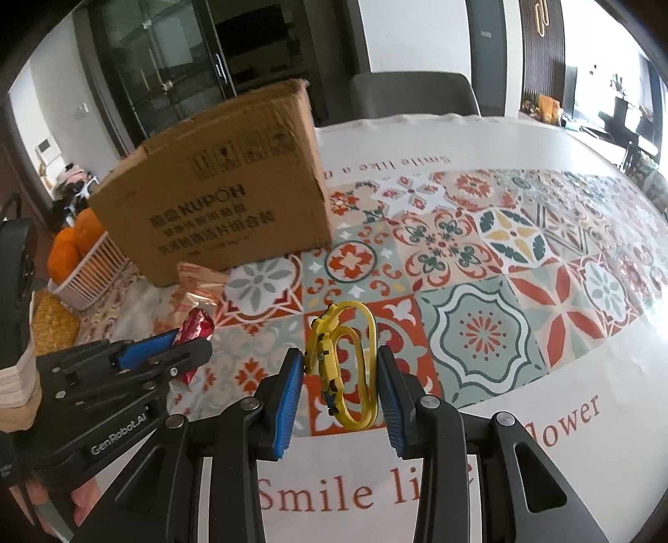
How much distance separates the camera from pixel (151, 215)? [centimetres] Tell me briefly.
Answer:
I'd estimate 18.3 cm.
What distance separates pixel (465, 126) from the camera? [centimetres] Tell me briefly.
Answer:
Its depth is about 43.0 cm.
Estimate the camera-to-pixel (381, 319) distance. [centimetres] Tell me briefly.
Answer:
The depth is 19.7 cm.
